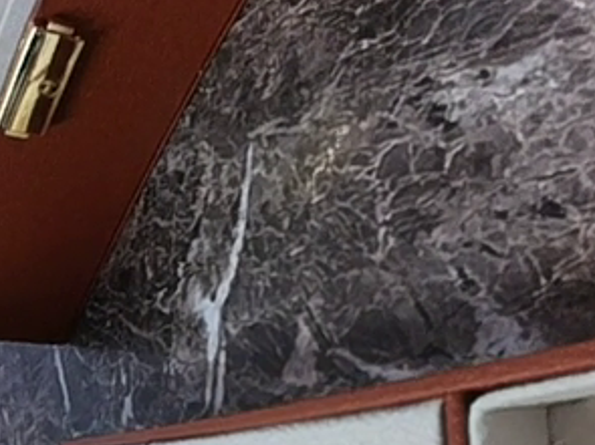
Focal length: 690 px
From where this photo was taken, how far away is point (448, 184)?
A: 8.3 inches
B: 5.0 inches
C: 13.8 inches
B: 5.0 inches
how far away is point (485, 405) from point (331, 224)
A: 4.3 inches
B: 2.8 inches
C: 1.9 inches
D: 1.3 inches
B: 2.8 inches
Is point (162, 139) out past 20 inches from the camera?
A: Yes
B: No
B: No
